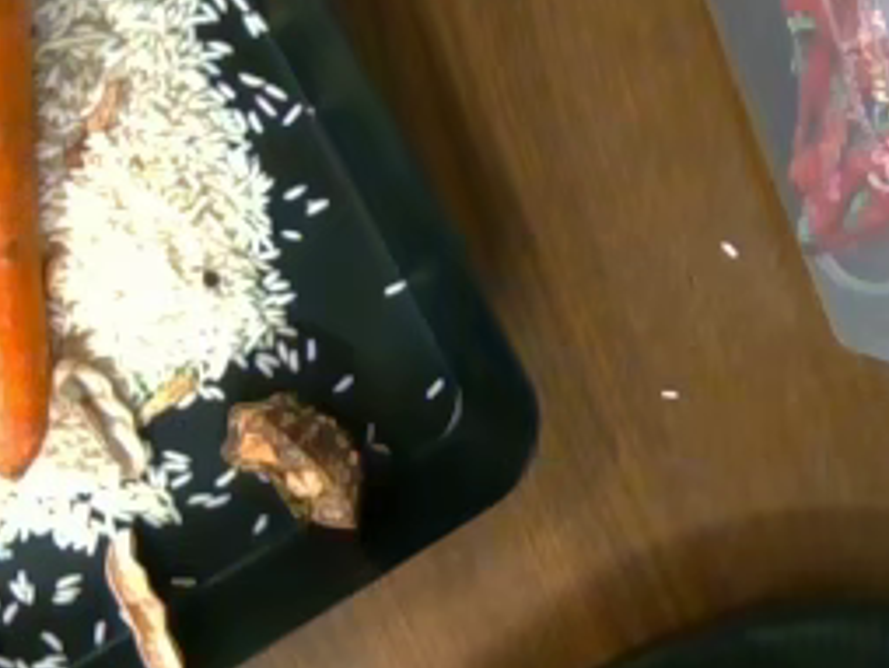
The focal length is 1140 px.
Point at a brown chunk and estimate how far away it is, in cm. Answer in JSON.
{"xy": [292, 445], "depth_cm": 30.7}
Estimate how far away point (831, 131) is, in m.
0.317
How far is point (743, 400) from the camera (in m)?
0.374
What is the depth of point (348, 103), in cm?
29.7
